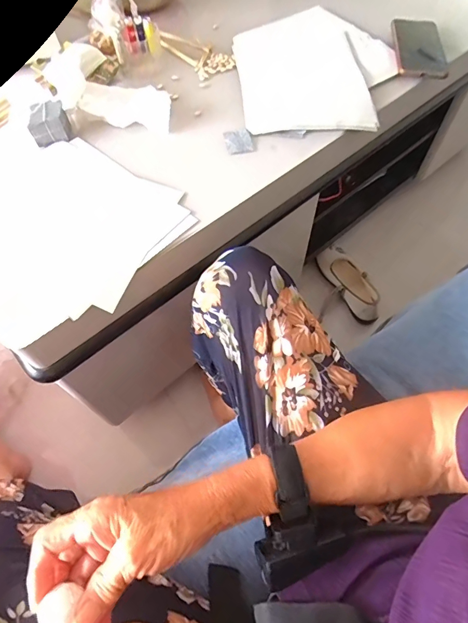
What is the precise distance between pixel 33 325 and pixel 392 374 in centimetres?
41.9

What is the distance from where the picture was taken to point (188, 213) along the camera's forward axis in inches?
19.10

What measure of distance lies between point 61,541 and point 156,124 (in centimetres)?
52.4

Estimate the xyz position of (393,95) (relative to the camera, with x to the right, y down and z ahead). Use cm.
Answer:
(27.3, -37.1, 66.4)

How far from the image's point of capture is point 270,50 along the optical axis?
851 mm

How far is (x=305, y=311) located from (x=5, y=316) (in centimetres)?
32.5

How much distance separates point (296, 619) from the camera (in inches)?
11.51

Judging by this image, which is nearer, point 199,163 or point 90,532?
point 90,532

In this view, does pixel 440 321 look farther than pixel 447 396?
Yes

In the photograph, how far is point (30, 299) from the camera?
43.7 cm

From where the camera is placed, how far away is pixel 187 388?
80.4 cm

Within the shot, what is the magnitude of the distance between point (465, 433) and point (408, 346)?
195 mm

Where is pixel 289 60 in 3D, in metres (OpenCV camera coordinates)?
(0.116, -0.526, 0.811)

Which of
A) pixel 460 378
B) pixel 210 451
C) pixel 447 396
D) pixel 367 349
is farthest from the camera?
pixel 210 451

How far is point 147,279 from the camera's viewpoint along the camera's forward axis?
64.2 cm

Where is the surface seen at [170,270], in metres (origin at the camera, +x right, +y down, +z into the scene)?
(-0.106, -0.069, 0.652)

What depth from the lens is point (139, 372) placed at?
2.661 feet

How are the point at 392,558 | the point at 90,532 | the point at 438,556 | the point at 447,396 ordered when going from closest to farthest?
the point at 438,556
the point at 90,532
the point at 392,558
the point at 447,396

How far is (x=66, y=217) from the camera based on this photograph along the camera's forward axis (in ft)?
1.657

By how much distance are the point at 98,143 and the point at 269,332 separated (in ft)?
1.299

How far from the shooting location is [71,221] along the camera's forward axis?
1.647 feet

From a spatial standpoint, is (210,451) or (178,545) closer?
(178,545)

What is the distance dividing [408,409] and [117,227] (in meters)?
0.386
